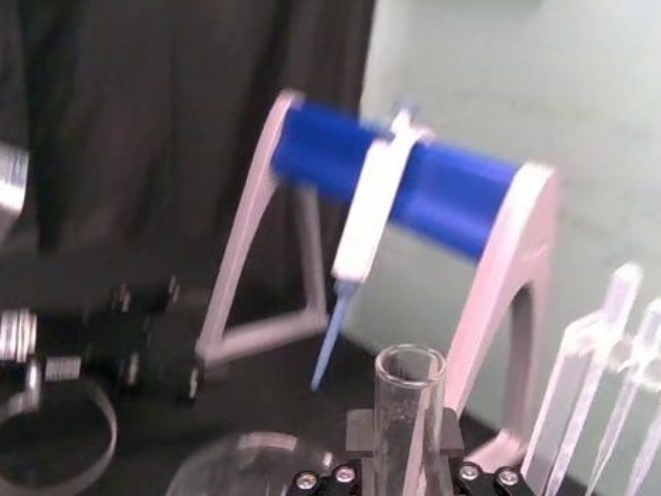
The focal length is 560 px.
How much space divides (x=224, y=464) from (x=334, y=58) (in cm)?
71.8

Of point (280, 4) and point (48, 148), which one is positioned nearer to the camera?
point (48, 148)

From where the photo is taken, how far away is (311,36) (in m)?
0.863

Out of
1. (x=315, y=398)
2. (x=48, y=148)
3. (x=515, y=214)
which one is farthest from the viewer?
(x=48, y=148)

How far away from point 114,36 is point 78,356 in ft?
1.674

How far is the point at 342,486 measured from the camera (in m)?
0.135

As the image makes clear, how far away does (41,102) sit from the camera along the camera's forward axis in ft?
2.359

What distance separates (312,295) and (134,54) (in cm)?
41.2

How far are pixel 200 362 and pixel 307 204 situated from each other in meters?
0.200

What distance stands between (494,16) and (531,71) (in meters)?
0.100

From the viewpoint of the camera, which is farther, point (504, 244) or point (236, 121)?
point (236, 121)

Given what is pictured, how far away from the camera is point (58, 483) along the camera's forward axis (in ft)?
1.382

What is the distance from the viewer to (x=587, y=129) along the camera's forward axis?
0.709 meters

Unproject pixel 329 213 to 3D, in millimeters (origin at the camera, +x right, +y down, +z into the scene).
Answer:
(0, -61, 980)

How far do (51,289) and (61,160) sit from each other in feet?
0.600

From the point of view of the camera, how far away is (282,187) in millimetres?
981

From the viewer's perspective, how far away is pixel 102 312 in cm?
42.2

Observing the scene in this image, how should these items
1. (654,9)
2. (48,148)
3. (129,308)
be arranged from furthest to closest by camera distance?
(48,148) → (654,9) → (129,308)

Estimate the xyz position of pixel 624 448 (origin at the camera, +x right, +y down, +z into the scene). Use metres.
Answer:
(0.401, 0.274, 0.736)

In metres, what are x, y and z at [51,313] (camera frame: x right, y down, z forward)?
(-0.197, 0.047, 0.404)

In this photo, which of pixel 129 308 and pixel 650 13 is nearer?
pixel 129 308

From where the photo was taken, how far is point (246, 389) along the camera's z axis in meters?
0.559

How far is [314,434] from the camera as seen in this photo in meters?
0.511
